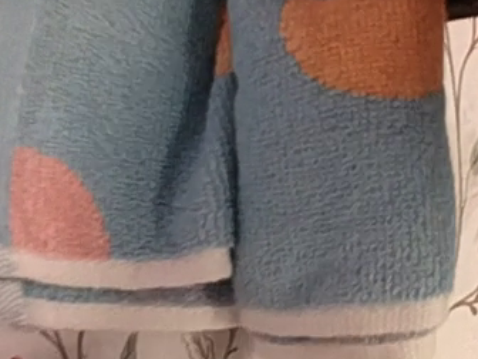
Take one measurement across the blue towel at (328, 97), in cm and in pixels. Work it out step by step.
Actual size ≈ 4.4 cm
Edges: (234, 102), (442, 93)
Apparent size = √((442 - 234)² + (102 - 93)²) = 208 px
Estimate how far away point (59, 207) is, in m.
0.094
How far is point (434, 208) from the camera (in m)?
0.091
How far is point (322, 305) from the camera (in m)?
0.091
